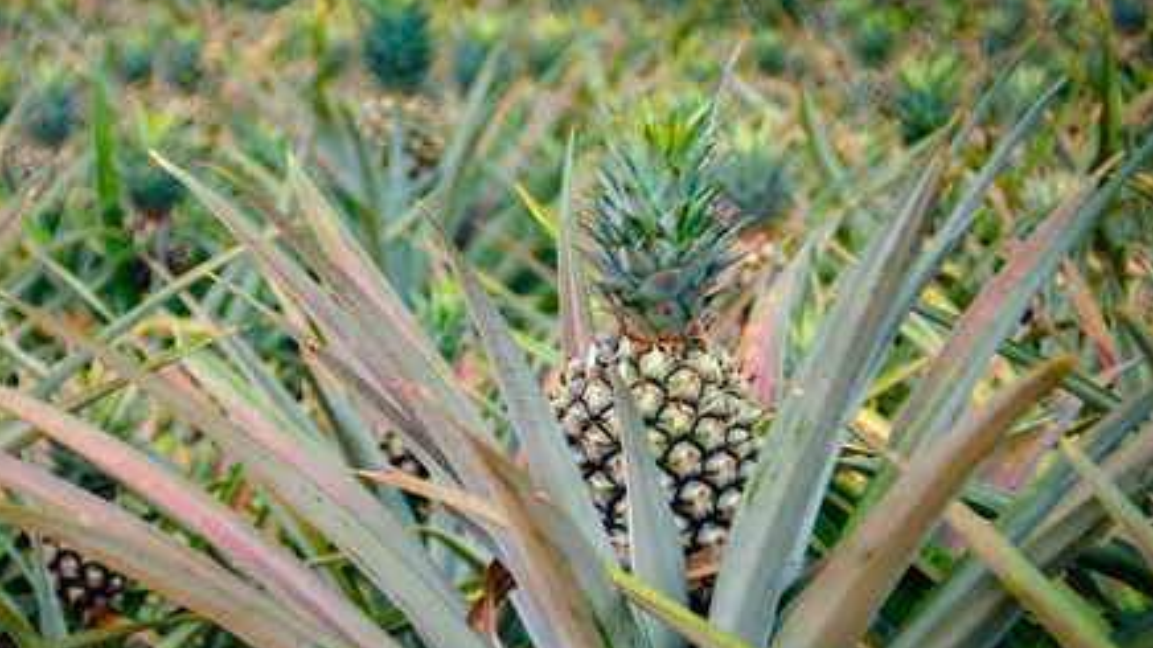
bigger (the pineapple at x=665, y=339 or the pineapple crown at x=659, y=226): The pineapple.
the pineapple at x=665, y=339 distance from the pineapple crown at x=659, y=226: 8.6 cm.
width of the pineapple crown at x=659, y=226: 9.5 cm.
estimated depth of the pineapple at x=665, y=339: 120.8 cm.
